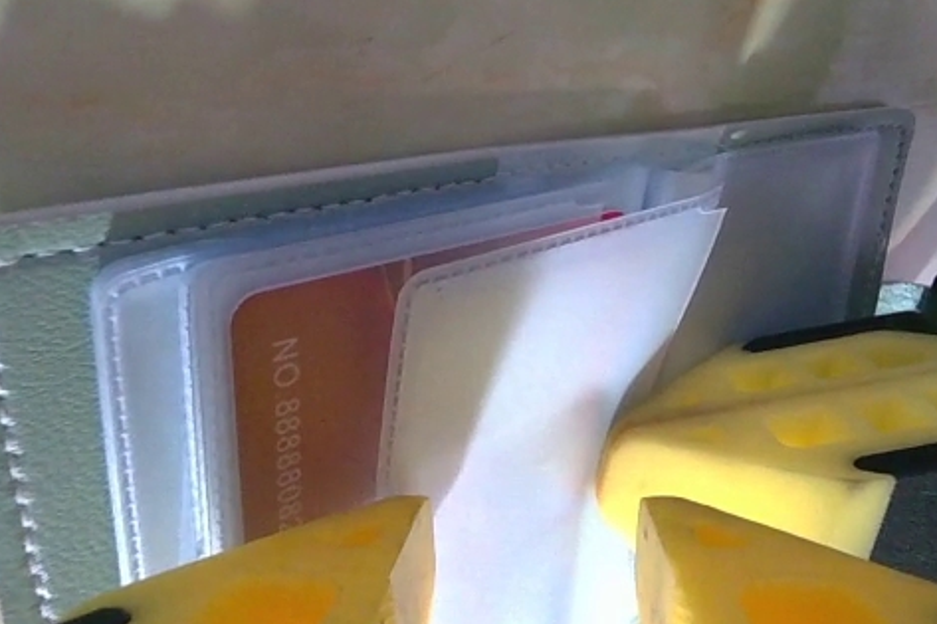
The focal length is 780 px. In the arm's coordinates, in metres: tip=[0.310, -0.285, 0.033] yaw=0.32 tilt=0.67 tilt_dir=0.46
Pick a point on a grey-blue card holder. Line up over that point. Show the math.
Grey-blue card holder: pixel (8, 363)
Going straight down, the gripper lands at: (484, 441)
Offset right in the picture ≈ -0.047 m
Offset up in the picture ≈ 0.026 m
Picture right, in the arm's axes = (cos(yaw), sin(yaw)) = (cos(0.32), sin(0.32)) = (0.949, 0.315)
Picture up, in the arm's axes = (-sin(yaw), cos(yaw)) = (-0.315, 0.949)
Move = offset right × picture right + offset up × picture up = -0.047 × (0.949, 0.315) + 0.026 × (-0.315, 0.949) = (-0.053, 0.010) m
Goal = tip + move = (0.310, -0.285) + (-0.053, 0.010) = (0.257, -0.275) m
Length of the move = √((-0.053)² + 0.010²) = 0.054 m
Lined up already (within 0.02 m)? 0.054 ≥ 0.02, so no
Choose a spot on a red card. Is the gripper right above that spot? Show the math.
Red card: pixel (306, 403)
Going straight down, the gripper lands at: (484, 441)
Offset right in the picture ≈ -0.024 m
Offset up in the picture ≈ 0.017 m
Picture right, in the arm's axes = (cos(yaw), sin(yaw)) = (cos(0.32), sin(0.32)) = (0.949, 0.315)
Picture up, in the arm's axes = (-sin(yaw), cos(yaw)) = (-0.315, 0.949)
Move = offset right × picture right + offset up × picture up = -0.024 × (0.949, 0.315) + 0.017 × (-0.315, 0.949) = (-0.028, 0.009) m
Goal = tip + move = (0.310, -0.285) + (-0.028, 0.009) = (0.282, -0.276) m
Length of the move = √((-0.028)² + 0.009²) = 0.029 m
Lined up (within 0.02 m)? 0.029 ≥ 0.02, so no
